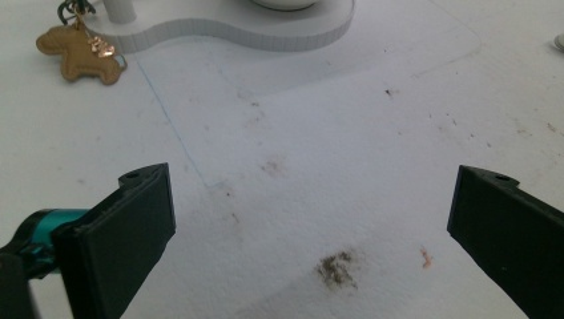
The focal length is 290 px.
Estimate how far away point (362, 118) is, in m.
0.23
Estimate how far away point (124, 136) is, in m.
0.19
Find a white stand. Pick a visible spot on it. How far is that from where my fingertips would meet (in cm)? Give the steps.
Where the fingertips would meet: pixel (306, 178), depth ≈ 11.4 cm
White stand: pixel (266, 31), depth ≈ 25.0 cm
Forward = object depth - fingertip depth = 25.0 - 11.4 = 13.6 cm
Right of the fingertips ≈ -2.3 cm
Down from the fingertips ≈ -11.9 cm
Distance = √(forward² + right² + down²) = √(13.6² + (-2.3)² + (-11.9)²) = 18.2 cm
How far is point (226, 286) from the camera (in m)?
0.15
